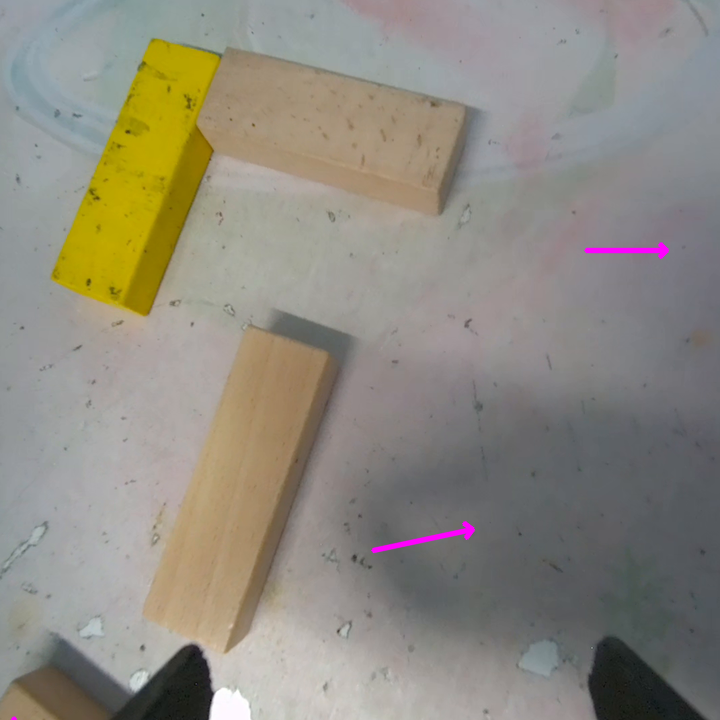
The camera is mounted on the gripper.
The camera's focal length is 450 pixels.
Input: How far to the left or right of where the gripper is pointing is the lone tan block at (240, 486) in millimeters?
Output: 48 mm to the left
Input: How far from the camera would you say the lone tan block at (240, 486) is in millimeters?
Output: 145 mm
